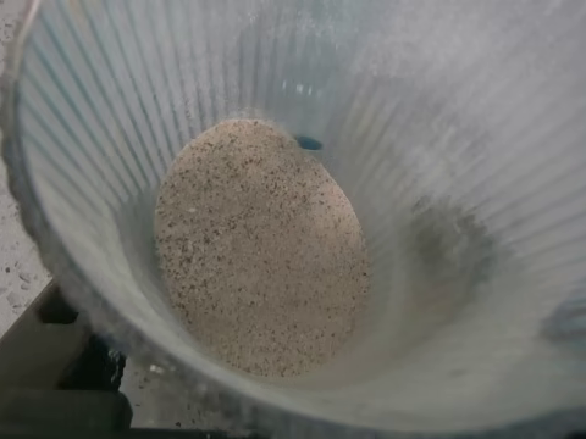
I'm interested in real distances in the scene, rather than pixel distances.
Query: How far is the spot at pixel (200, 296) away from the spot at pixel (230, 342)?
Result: 1.8 cm
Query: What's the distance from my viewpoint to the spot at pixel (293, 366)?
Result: 13.3 cm
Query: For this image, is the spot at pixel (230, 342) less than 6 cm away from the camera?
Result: no
